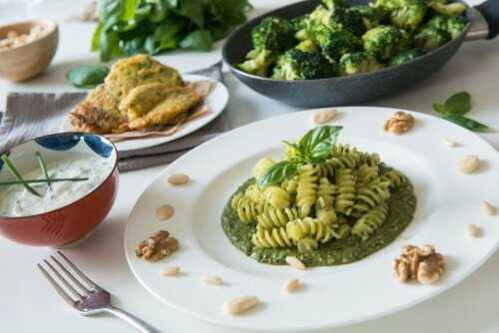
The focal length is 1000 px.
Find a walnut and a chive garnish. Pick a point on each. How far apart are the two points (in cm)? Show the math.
Walnut: at (419, 264), depth ≈ 68.0 cm
Chive garnish: at (44, 168), depth ≈ 82.8 cm
Difference in the image plane ≈ 29.2 cm
Depth difference = 82.8 − 68.0 = 14.8 cm
Total distance = √(difference in the image plane² + depth difference²) = √(29.2² + 14.8²) = 32.7 cm
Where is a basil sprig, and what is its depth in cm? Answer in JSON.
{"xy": [302, 154], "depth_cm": 78.1}
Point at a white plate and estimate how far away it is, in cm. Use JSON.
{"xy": [186, 130], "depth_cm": 96.2}
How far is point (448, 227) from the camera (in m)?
0.727
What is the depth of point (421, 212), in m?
0.765
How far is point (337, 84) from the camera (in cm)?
90.8
